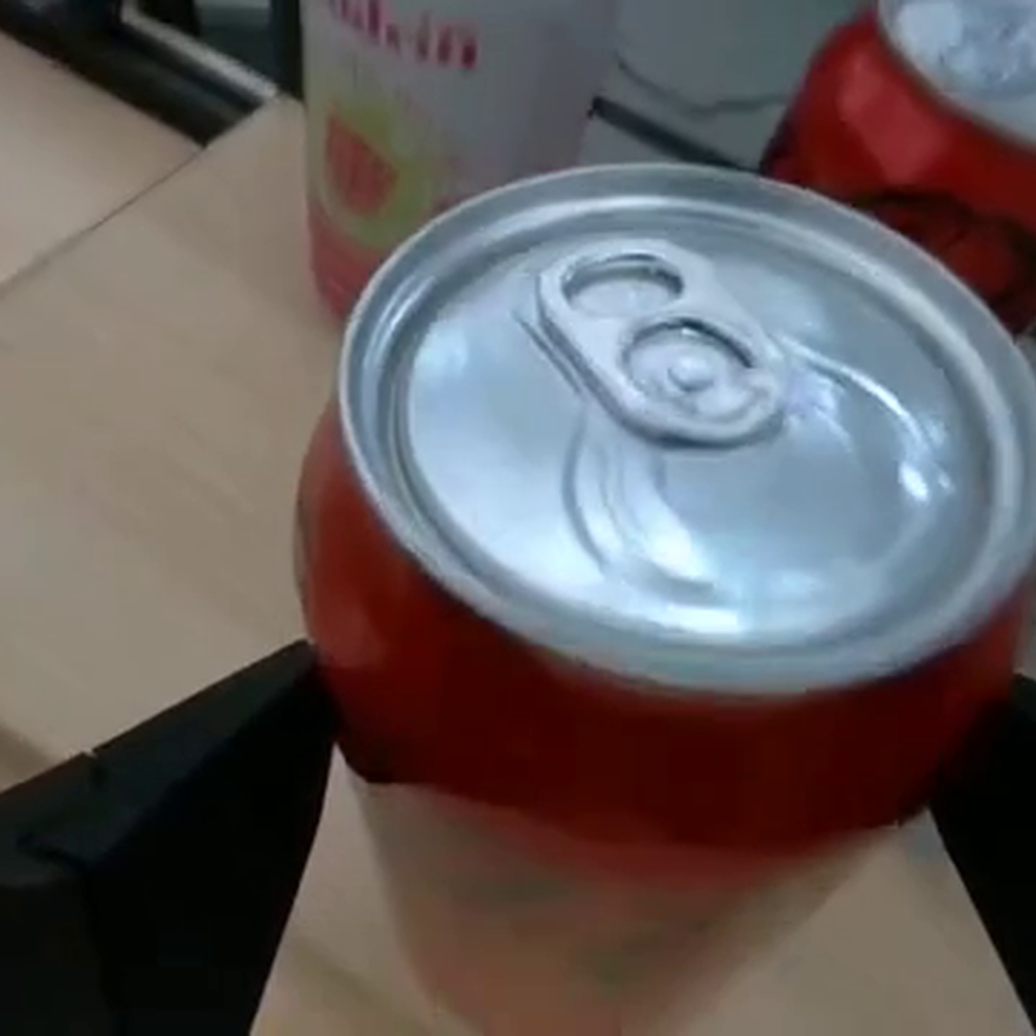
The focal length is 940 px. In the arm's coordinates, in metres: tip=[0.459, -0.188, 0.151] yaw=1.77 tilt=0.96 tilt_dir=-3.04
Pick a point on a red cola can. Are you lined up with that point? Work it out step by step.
Red cola can: pixel (994, 116)
Going straight down, the gripper lands at: (629, 682)
Gap right in the picture ~ 0.059 m
Gap up in the picture ~ 0.090 m
Picture right, in the arm's axes = (cos(yaw), sin(yaw)) = (cos(1.77), sin(1.77)) = (-0.198, 0.980)
Picture up, in the arm's axes = (-sin(yaw), cos(yaw)) = (-0.980, -0.198)
Move = gap right * picture right + gap up * picture up = 0.059 * (-0.198, 0.980) + 0.090 * (-0.980, -0.198) = (-0.100, 0.040) m
New position = tip + move = (0.459, -0.188) + (-0.100, 0.040) = (0.359, -0.148) m
Distance to move = sqrt((-0.100)**2 + 0.040**2) = 0.108 m
Lined up (within 0.02 m)? 0.108 >= 0.02, so no
